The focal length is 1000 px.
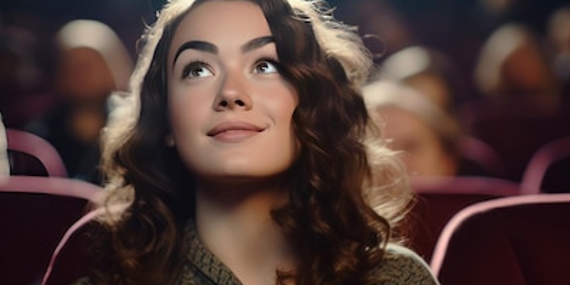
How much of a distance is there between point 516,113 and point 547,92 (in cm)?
85

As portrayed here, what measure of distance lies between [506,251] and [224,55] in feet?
1.32

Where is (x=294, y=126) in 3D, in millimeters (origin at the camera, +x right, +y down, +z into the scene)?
(11, -18, 1166)

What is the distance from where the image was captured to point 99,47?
3.30 m

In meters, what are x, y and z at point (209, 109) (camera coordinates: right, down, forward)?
(-0.09, -0.04, 1.13)

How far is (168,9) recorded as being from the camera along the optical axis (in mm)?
1254

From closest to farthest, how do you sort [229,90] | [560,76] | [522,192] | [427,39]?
[229,90] → [522,192] → [560,76] → [427,39]

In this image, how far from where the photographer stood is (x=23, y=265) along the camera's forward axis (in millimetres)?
1467

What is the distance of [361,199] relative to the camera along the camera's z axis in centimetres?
121

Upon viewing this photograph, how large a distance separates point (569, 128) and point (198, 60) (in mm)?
2426

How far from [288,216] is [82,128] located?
1849 mm

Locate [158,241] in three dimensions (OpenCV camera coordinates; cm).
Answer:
(-15, 12, 118)

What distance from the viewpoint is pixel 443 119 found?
2562mm

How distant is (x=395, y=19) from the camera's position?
267 inches

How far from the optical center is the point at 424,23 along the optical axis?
854cm

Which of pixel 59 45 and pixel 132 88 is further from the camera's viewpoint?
pixel 59 45

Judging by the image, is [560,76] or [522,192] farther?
[560,76]

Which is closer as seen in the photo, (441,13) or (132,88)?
(132,88)

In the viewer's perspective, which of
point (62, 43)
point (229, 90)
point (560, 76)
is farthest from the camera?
point (560, 76)

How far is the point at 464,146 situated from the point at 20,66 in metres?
2.00

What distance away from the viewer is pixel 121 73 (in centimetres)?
332

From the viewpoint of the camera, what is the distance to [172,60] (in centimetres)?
120

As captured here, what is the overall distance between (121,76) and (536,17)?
480 centimetres
